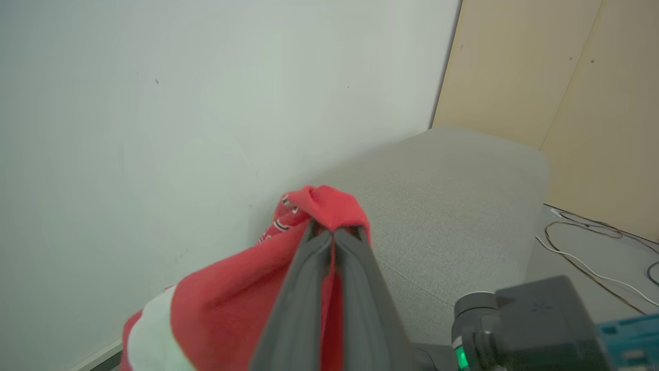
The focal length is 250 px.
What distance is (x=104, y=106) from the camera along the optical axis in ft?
1.236

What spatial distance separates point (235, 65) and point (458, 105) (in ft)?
4.080

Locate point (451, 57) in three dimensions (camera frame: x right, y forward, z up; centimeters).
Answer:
(65.4, 131.8, 63.9)

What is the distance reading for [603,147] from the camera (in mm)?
1005

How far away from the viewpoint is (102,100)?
0.373 metres

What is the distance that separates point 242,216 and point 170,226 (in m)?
0.180

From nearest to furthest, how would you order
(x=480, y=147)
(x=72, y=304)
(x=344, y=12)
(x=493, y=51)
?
1. (x=72, y=304)
2. (x=344, y=12)
3. (x=480, y=147)
4. (x=493, y=51)

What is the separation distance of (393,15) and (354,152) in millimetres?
509

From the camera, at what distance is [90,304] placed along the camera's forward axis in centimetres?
44.7

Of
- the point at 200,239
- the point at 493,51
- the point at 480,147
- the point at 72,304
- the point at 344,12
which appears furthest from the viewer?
the point at 493,51

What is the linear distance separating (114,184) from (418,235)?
56.5 centimetres

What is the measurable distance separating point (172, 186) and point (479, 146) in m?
0.983

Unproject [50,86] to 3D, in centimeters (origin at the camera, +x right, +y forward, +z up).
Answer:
(-38.2, 32.1, 12.5)

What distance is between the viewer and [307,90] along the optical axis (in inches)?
27.61

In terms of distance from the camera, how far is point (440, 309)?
0.411m

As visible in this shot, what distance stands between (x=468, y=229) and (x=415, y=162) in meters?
0.296

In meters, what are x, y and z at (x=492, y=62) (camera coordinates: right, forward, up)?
(0.796, 1.191, 0.561)

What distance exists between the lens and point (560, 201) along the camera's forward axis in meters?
1.167

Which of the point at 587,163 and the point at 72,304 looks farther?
the point at 587,163

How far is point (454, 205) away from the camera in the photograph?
573mm

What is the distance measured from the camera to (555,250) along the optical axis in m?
0.925

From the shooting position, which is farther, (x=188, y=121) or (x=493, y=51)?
(x=493, y=51)
